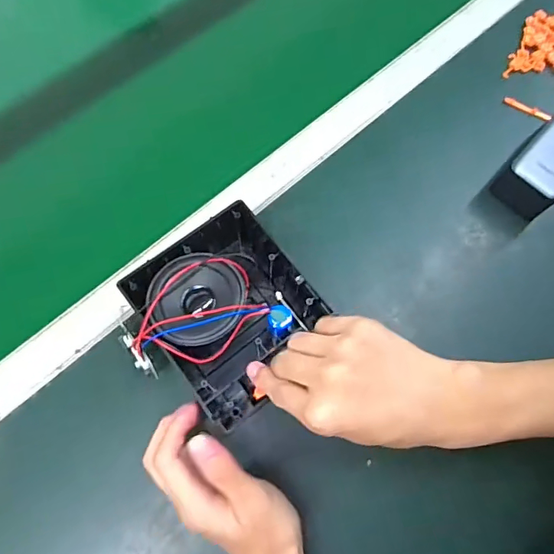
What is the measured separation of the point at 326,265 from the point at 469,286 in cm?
14.1

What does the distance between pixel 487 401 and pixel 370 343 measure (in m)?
0.081

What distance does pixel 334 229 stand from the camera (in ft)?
1.503

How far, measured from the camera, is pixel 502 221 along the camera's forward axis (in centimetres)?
45.6

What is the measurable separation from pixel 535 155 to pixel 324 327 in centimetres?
28.0

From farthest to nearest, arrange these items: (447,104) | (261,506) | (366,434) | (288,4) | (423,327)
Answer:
1. (288,4)
2. (447,104)
3. (423,327)
4. (261,506)
5. (366,434)

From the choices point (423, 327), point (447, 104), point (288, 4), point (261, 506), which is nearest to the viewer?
point (261, 506)

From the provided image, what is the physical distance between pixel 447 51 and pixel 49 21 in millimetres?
593

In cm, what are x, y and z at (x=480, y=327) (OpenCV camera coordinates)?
(20.1, 4.9, 46.2)

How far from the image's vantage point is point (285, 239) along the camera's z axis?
1.489 feet

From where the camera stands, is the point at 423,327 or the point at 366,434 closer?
the point at 366,434

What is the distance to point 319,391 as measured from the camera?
278 millimetres

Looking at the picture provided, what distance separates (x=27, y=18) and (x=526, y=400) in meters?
0.807

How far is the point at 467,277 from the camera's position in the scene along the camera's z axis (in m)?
0.454

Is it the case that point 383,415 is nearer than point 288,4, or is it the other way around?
point 383,415

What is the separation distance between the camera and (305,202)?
0.459 metres

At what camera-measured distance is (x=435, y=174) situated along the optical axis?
471 millimetres

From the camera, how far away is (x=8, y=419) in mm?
400

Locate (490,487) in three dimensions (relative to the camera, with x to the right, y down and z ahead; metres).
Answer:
(0.185, 0.182, 0.413)

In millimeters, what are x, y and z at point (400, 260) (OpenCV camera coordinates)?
(119, -16, 452)

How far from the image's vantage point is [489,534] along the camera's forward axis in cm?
40.8

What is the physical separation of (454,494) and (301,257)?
0.832 ft

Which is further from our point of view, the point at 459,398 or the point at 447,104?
the point at 447,104
